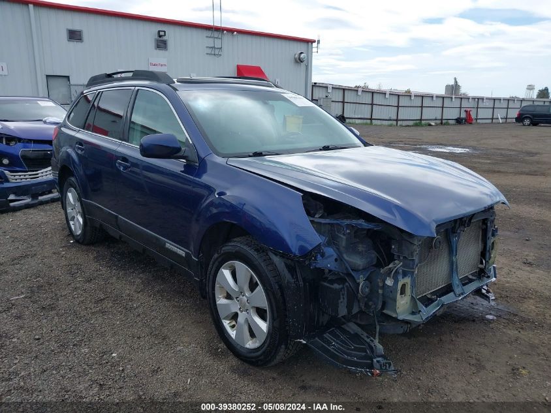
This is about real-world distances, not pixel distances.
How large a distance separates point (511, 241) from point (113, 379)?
4.65m

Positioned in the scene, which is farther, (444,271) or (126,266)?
(126,266)

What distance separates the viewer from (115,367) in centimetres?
295

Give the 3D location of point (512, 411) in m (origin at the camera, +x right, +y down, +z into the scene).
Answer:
(1.32, 1.14, 2.51)

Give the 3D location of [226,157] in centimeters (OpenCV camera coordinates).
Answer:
(-35, -34, 317)

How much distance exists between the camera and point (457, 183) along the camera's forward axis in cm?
299

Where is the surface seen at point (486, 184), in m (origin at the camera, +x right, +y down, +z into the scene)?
(1.50, -0.16, 3.22)

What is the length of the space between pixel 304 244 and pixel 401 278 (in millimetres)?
581

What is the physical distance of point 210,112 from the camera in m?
3.53

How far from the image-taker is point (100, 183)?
4404 mm

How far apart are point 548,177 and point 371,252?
951 centimetres

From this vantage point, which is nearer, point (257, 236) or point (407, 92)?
point (257, 236)

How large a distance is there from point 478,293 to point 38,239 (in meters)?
4.98

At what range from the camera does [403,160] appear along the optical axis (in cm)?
345

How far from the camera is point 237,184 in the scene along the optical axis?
290 cm

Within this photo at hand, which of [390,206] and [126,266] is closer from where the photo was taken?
[390,206]

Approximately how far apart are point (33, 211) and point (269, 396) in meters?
5.71

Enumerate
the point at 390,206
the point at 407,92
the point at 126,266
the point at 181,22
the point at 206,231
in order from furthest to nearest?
1. the point at 407,92
2. the point at 181,22
3. the point at 126,266
4. the point at 206,231
5. the point at 390,206

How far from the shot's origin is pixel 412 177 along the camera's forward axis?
293 centimetres

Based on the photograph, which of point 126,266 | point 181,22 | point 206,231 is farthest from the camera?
point 181,22

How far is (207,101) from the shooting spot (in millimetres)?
3639

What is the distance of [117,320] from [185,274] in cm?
68

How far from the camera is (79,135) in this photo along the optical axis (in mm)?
4865
